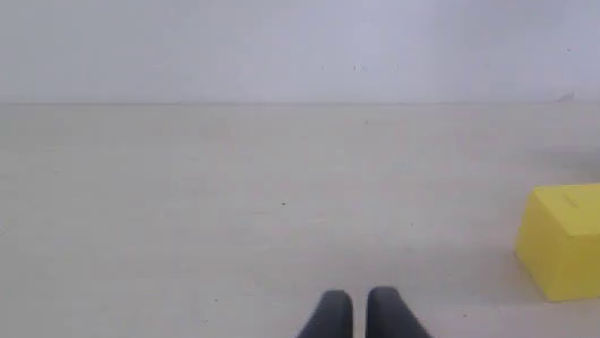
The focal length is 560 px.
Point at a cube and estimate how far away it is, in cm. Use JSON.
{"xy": [580, 239], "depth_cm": 36.4}
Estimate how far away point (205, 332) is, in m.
0.354
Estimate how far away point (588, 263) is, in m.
0.377
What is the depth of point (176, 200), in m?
0.481
